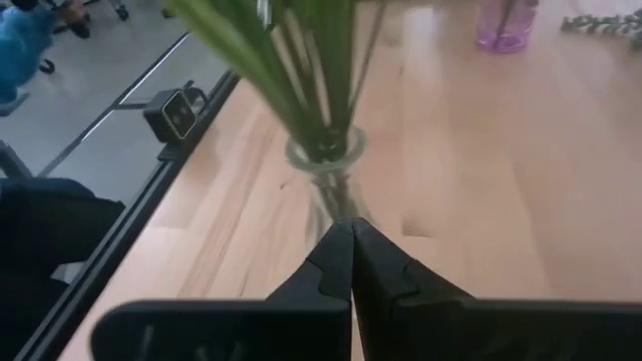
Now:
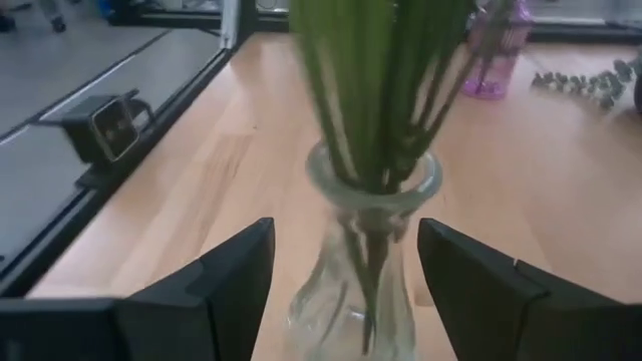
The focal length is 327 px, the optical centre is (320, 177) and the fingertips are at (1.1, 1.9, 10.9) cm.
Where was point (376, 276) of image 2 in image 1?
[342, 214]
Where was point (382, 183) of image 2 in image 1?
[332, 153]
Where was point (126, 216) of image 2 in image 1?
[194, 180]
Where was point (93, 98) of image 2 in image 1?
[162, 92]
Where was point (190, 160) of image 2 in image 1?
[236, 135]
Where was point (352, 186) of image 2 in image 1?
[314, 159]
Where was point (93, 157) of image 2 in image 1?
[167, 138]
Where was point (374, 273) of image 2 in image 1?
[341, 213]
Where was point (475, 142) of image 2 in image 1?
[485, 99]
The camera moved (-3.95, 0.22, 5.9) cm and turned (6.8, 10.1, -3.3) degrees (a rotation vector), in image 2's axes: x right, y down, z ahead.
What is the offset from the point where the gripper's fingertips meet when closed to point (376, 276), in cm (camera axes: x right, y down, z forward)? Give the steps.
Same point in image 1: (342, 214)
Lens distortion: small
With the camera's turn undone = (342, 214) rotated by (-6.8, -10.1, 3.3) degrees = (281, 254)
Parallax in x = 281 − 376 = -95 px
Pixels from centre = 281 − 320 = -39 px
Depth = (focal length × move right − pixels from centre × move ahead) ÷ parallax = (327 × (-3.95) − (-39) × 5.9) ÷ (-95) = (-1291.65 − (-230.1)) ÷ (-95) = -1061.55 ÷ (-95) = 11.2 cm
Right of the camera = (x − centre x) × depth ÷ focal length = (376 − 320) × 11.2 ÷ 327 = 1.9 cm
Down from the camera = (y − centre y) × depth ÷ focal length = (276 − 177) × 11.2 ÷ 327 = 3.4 cm
From the fingertips = (right, down, depth) − fingertips = (1.9, 3.4, 11.2) − (1.1, 1.9, 10.9) = (0.8, 1.5, 0.3) cm
Between the fingers? maybe
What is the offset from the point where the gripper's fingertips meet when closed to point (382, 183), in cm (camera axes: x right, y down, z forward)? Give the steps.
Same point in image 1: (332, 153)
Lens distortion: small
With the camera's turn undone = (332, 153) rotated by (-6.8, -10.1, 3.3) degrees = (274, 191)
Parallax in x = 274 − 382 = -108 px
Pixels from centre = 274 − 320 = -46 px
Depth = (focal length × move right − pixels from centre × move ahead) ÷ parallax = (327 × (-3.95) − (-46) × 5.9) ÷ (-108) = (-1291.65 − (-271.4)) ÷ (-108) = -1020.25 ÷ (-108) = 9.4 cm
Right of the camera = (x − centre x) × depth ÷ focal length = (382 − 320) × 9.4 ÷ 327 = 1.8 cm
Down from the camera = (y − centre y) × depth ÷ focal length = (183 − 177) × 9.4 ÷ 327 = 0.2 cm
From the fingertips = (right, down, depth) − fingertips = (1.8, 0.2, 9.4) − (1.1, 1.9, 10.9) = (0.7, -1.7, -1.5) cm
Between the fingers? no
